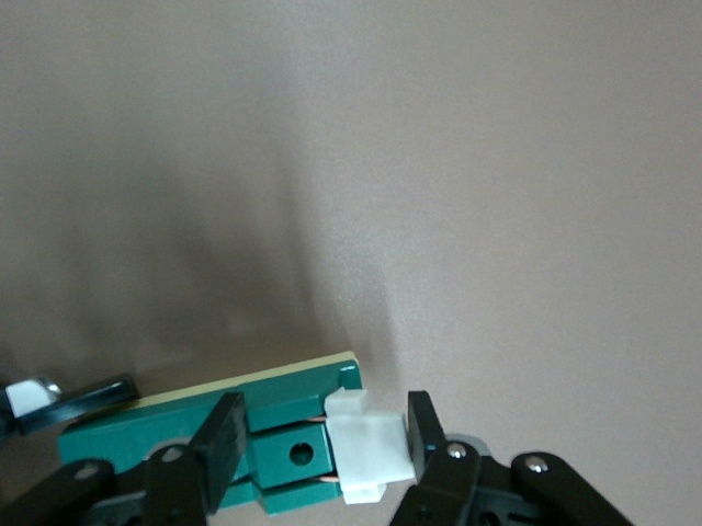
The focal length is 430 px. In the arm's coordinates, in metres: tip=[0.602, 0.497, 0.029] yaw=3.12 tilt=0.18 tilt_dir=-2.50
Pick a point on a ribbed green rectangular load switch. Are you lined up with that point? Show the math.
Ribbed green rectangular load switch: pixel (283, 465)
Spot straight below the gripper: (325, 418)
Error right in the picture ≈ -0.016 m
Error up in the picture ≈ -0.014 m
Picture right, in the arm's axes = (cos(yaw), sin(yaw)) = (cos(3.12), sin(3.12)) = (-1.000, 0.022)
Picture up, in the arm's axes = (-sin(yaw), cos(yaw)) = (-0.022, -1.000)
Move = error right × picture right + error up × picture up = -0.016 × (-1.000, 0.022) + (-0.014) × (-0.022, -1.000) = (0.016, 0.014) m
Target = tip + move = (0.602, 0.497) + (0.016, 0.014) = (0.618, 0.511) m
Length of the move = √(0.016² + 0.014²) = 0.021 m
Lined up (within 0.02 m)? 0.021 ≥ 0.02, so no
